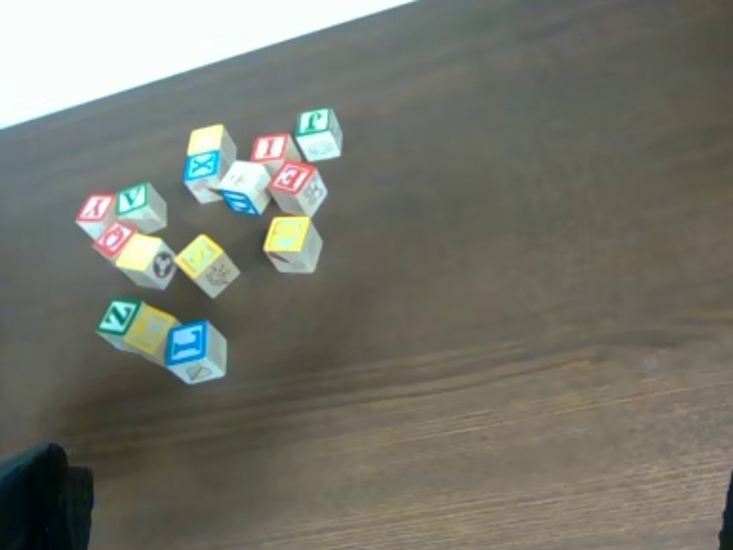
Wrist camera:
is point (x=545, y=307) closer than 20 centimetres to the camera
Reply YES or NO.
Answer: NO
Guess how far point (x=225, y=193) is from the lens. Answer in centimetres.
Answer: Approx. 50.6 centimetres
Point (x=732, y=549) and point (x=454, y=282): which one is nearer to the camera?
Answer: Point (x=732, y=549)
